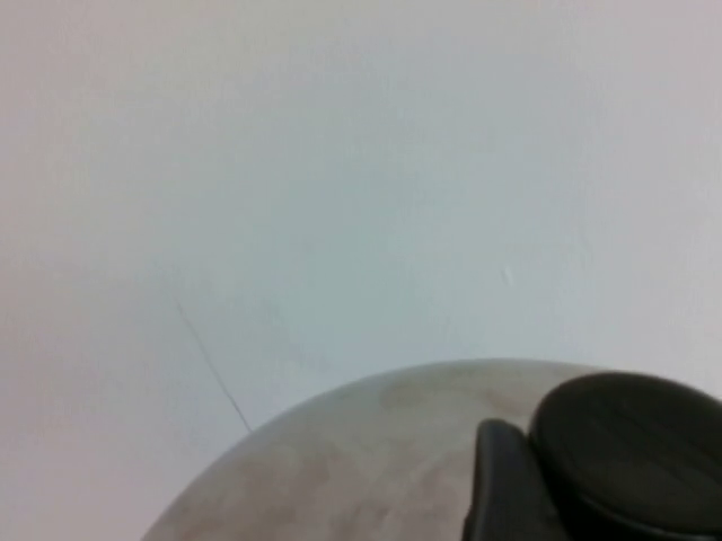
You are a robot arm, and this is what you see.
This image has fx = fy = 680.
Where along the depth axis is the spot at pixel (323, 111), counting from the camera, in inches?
14.0 in
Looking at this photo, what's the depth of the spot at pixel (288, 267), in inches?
14.9 in
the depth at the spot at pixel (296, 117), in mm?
361 mm
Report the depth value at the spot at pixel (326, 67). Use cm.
35.1 cm
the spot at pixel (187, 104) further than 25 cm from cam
yes
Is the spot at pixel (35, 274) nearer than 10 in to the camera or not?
no
